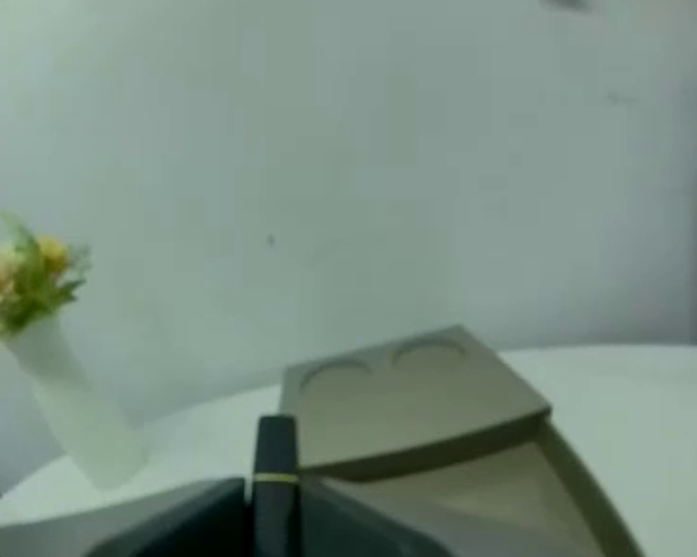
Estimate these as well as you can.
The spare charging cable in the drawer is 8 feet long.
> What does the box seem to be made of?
The box seems to be made of cardboard.
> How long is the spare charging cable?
The spare charging cable is 8 feet long.
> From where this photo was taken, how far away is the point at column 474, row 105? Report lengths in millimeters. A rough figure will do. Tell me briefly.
Roughly 364 mm from the viewpoint.
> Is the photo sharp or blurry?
The photo is rather blurry.
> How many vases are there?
There is one vase.
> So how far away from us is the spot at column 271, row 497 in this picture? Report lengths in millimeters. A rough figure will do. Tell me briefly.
Close to 85 mm.
